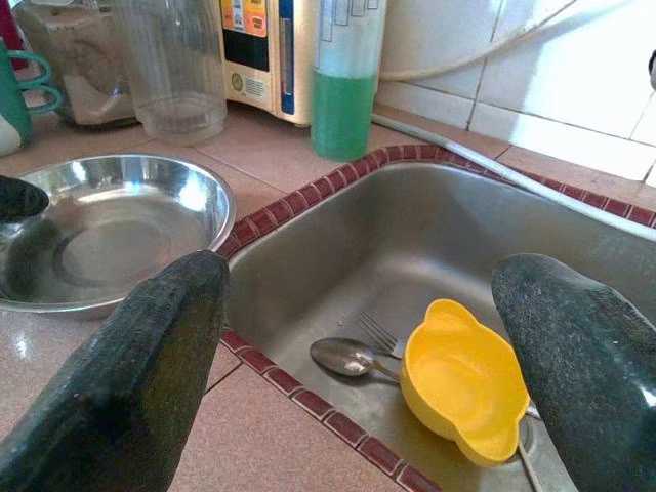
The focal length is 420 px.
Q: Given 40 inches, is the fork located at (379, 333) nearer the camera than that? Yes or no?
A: Yes
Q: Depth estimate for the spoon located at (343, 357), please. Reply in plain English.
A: Seen from the camera, the spoon located at (343, 357) lies at a depth of 16.3 inches.
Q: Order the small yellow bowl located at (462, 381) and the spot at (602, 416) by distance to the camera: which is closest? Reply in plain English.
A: In the depth comparison of the small yellow bowl located at (462, 381) and the spot at (602, 416), the closer one is the spot at (602, 416).
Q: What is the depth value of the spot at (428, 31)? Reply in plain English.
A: From where the picture was taken, the spot at (428, 31) is about 19.4 inches away.
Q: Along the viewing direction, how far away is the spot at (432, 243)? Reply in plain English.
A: In camera coordinates, the spot at (432, 243) has a depth of 19.3 inches.
